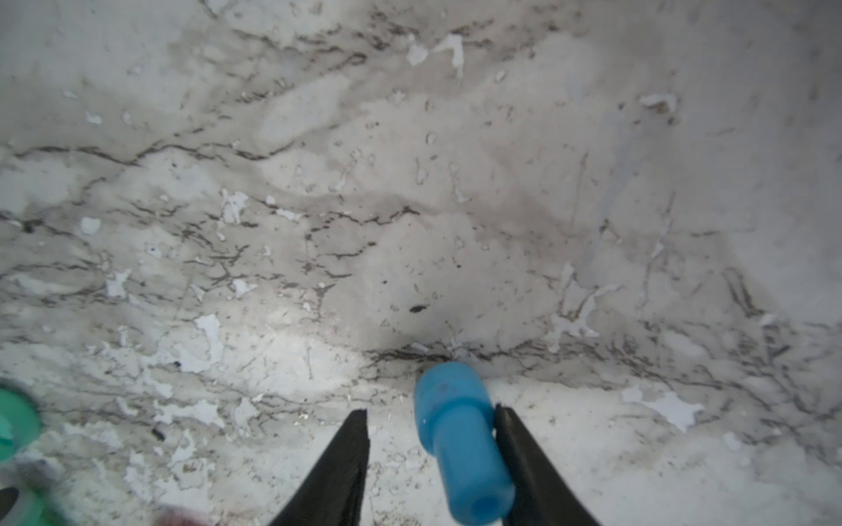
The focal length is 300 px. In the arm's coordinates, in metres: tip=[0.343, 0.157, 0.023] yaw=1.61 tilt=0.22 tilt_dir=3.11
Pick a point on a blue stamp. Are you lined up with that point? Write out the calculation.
Blue stamp: pixel (455, 423)
Spot straight below the gripper: (425, 429)
Offset right in the image ≈ 0.008 m
Offset up in the image ≈ 0.011 m
Image right, in the arm's axes = (cos(yaw), sin(yaw)) = (cos(1.61), sin(1.61)) = (-0.039, 0.999)
Image up, in the arm's axes = (-sin(yaw), cos(yaw)) = (-0.999, -0.039)
Move = offset right * image right + offset up * image up = 0.008 * (-0.039, 0.999) + 0.011 * (-0.999, -0.039) = (-0.011, 0.008) m
New position = tip + move = (0.343, 0.157) + (-0.011, 0.008) = (0.332, 0.165) m
Distance to move = sqrt((-0.011)^2 + 0.008^2) = 0.014 m
Lined up (within 0.02 m)? 0.014 < 0.02, so yes
